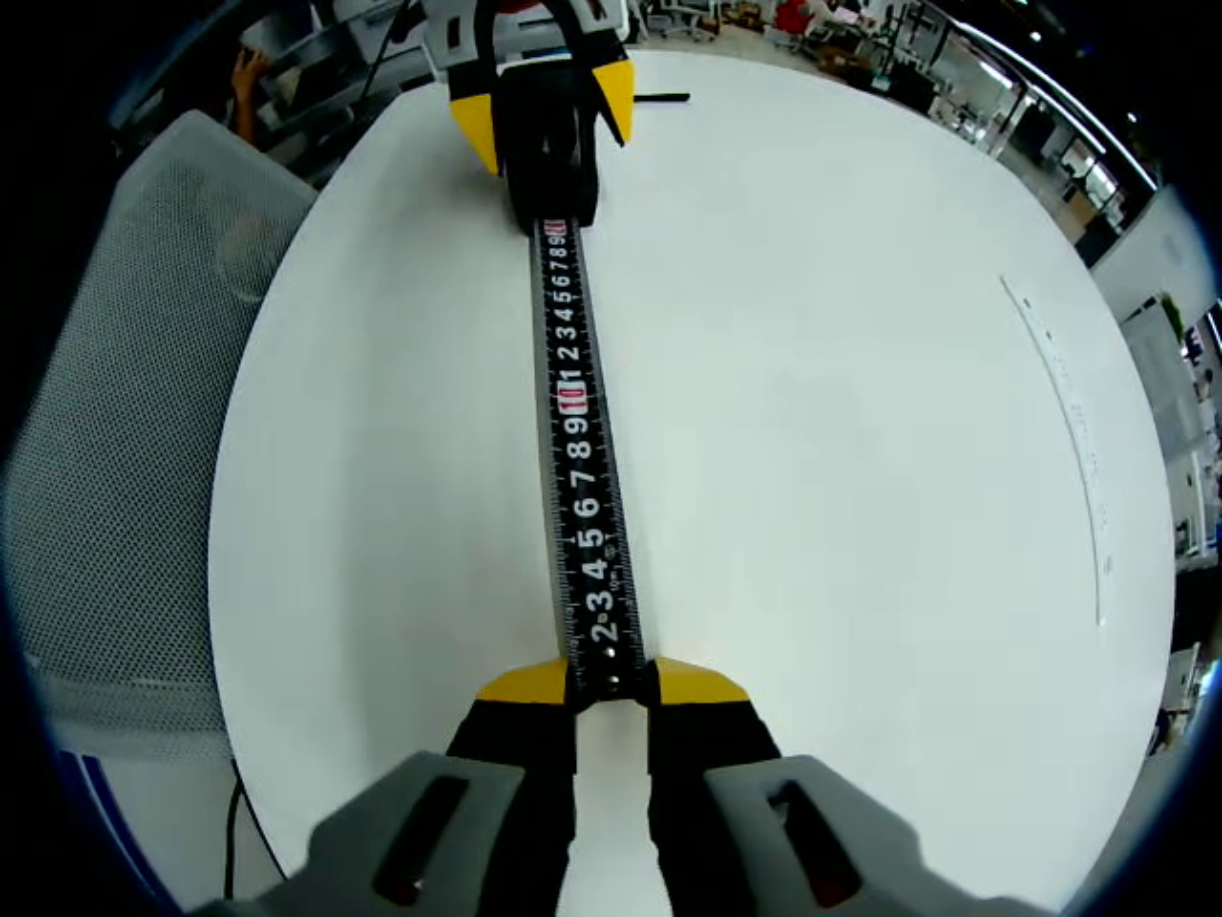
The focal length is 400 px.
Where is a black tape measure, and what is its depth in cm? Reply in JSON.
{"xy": [592, 564], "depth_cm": 12.4}
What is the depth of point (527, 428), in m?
0.149
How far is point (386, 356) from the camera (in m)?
0.160
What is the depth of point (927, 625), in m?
0.125
